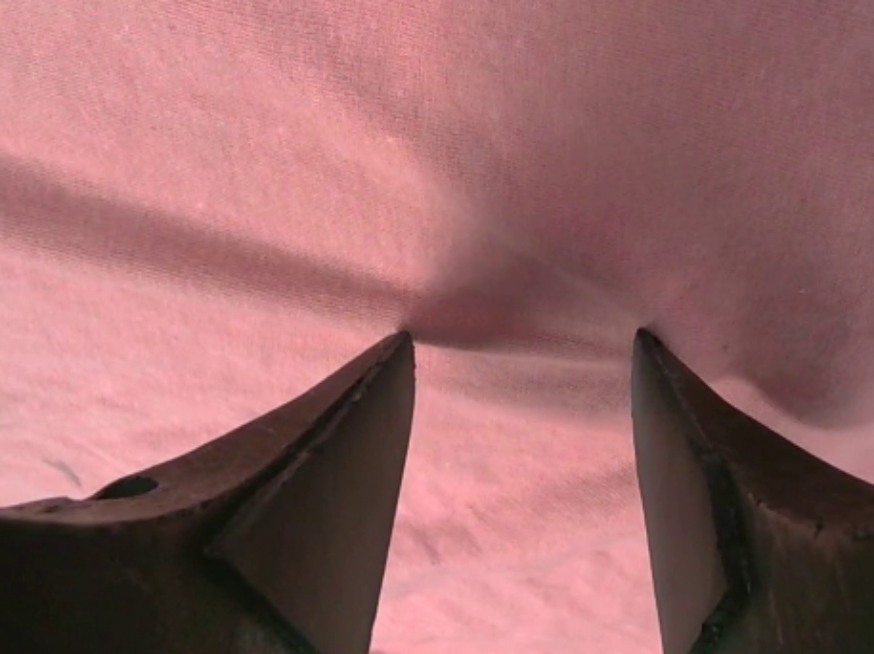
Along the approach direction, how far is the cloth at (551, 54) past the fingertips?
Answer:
1.3 cm
